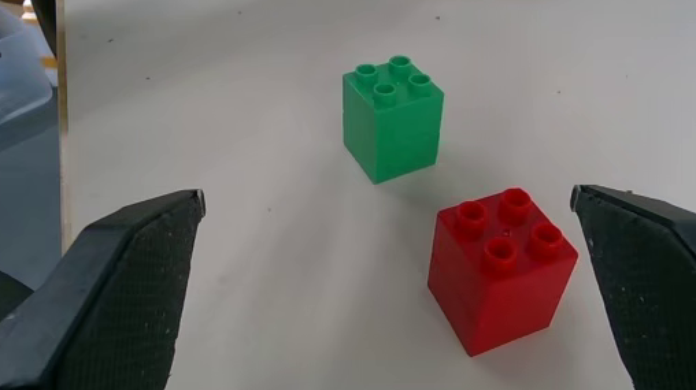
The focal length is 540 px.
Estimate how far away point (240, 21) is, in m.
0.33
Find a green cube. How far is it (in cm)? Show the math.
Pixel: (393, 104)
Opposite edges: (393, 56), (393, 177)
Span in the image = 177 - 56 = 121 px
Actual span ≈ 5.0 cm
Depth = focal length × actual span / span in the image = 540 × 5.0 / 121 = 22.3 cm
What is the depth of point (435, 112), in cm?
21.7
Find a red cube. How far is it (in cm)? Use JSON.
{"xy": [500, 268], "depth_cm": 14.5}
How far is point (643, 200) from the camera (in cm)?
8.7
